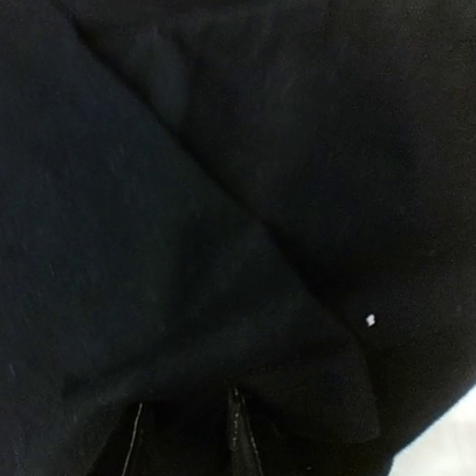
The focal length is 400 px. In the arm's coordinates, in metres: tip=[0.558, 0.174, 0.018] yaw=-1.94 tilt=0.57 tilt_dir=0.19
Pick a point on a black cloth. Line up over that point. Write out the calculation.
Black cloth: at (112, 194)
Going straight down, the gripper lands at: (192, 412)
Gap right in the image ~ -0.024 m
Gap up in the image ~ 0.058 m
Image right, in the arm's axes = (cos(yaw), sin(yaw)) = (cos(-1.94), sin(-1.94)) = (-0.361, -0.933)
Image up, in the arm's axes = (-sin(yaw), cos(yaw)) = (0.933, -0.361)
Move = gap right * image right + gap up * image up = -0.024 * (-0.361, -0.933) + 0.058 * (0.933, -0.361) = (0.063, 0.001) m
Target = tip + move = (0.558, 0.174) + (0.063, 0.001) = (0.621, 0.175) m
Length of the move = sqrt(0.063**2 + 0.001**2) = 0.063 m
Lined up already (within 0.02 m)? 0.063 >= 0.02, so no
